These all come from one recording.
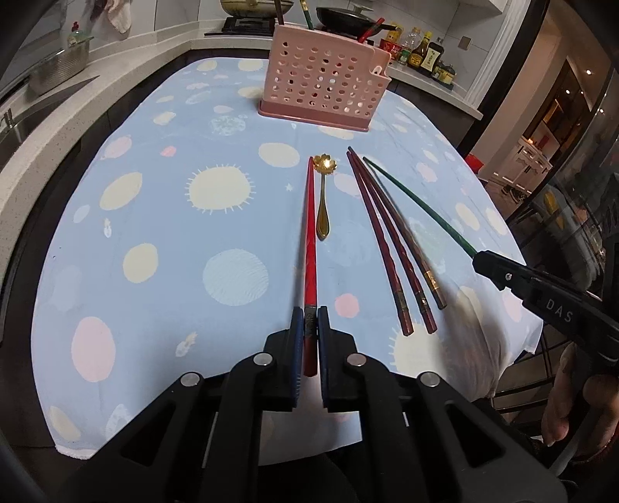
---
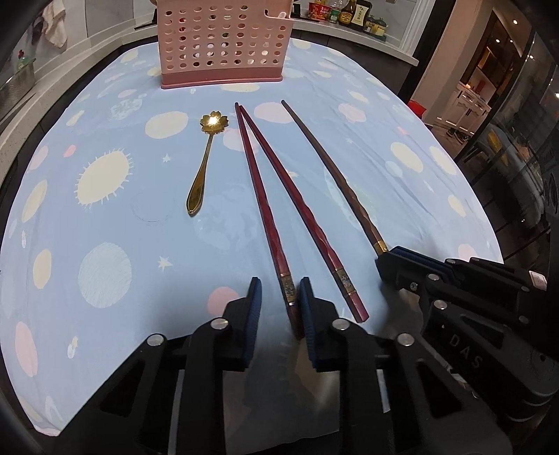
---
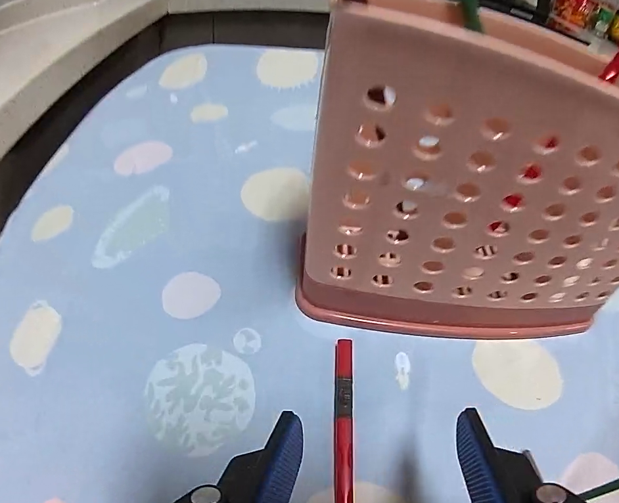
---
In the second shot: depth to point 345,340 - 68 millimetres
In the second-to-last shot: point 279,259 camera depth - 135 millimetres
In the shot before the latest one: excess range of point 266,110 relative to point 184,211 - 78 millimetres
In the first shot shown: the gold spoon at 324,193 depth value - 244 millimetres
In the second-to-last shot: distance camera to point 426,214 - 184 millimetres
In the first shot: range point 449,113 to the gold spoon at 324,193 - 1071 millimetres
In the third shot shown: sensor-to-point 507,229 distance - 149 millimetres
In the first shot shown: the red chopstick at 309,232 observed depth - 203 millimetres
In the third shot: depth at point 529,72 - 97 millimetres
